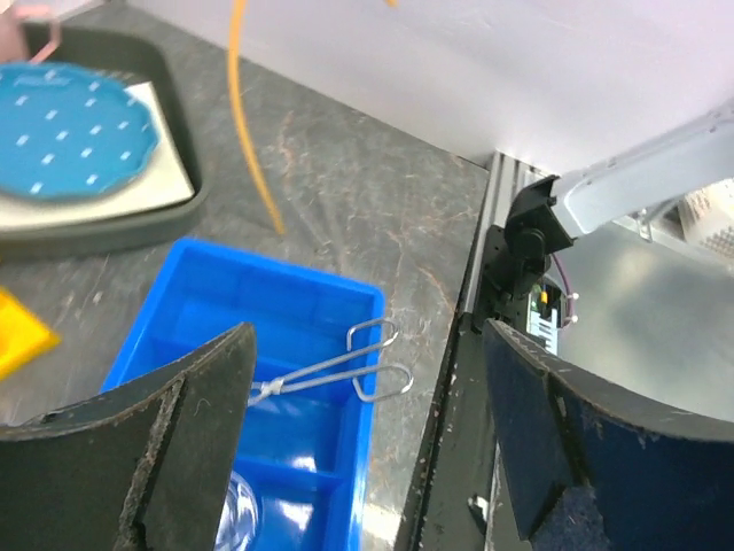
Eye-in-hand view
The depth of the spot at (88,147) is 48 centimetres.
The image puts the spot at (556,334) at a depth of 59 centimetres.
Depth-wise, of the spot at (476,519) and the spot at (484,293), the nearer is the spot at (476,519).
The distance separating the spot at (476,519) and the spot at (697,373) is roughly 42 centimetres.
